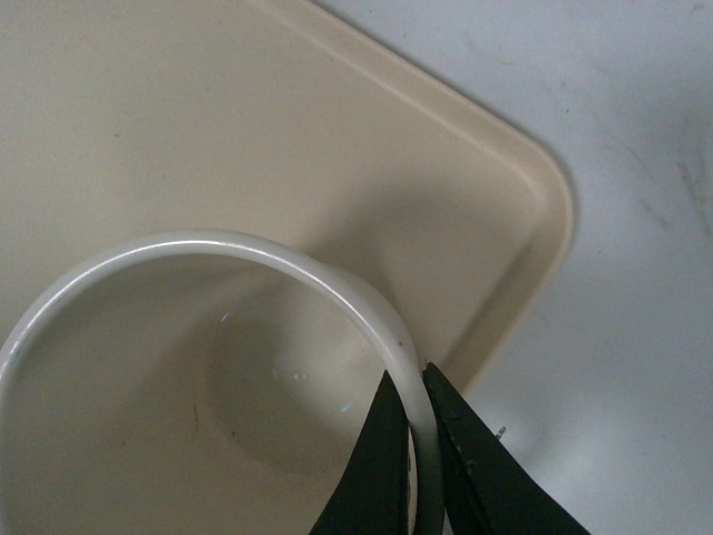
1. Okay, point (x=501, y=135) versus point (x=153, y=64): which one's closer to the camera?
point (x=501, y=135)
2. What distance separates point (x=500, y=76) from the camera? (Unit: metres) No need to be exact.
0.18 m
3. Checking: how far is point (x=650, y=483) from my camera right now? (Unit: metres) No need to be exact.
0.17 m
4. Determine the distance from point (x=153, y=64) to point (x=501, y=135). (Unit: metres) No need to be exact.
0.16 m
